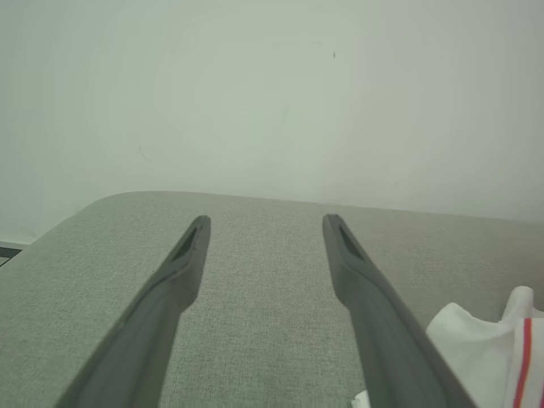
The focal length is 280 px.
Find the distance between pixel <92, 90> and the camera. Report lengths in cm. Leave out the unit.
57.5
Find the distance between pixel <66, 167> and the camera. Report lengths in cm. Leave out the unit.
64.1
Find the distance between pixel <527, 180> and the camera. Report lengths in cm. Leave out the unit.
61.7
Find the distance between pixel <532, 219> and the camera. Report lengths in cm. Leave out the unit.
65.0
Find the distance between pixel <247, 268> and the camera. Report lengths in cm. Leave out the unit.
29.6
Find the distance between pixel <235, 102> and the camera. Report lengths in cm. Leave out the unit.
57.9
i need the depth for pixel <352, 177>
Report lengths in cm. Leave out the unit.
63.3
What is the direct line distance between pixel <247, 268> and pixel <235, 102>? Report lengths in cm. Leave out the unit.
40.3
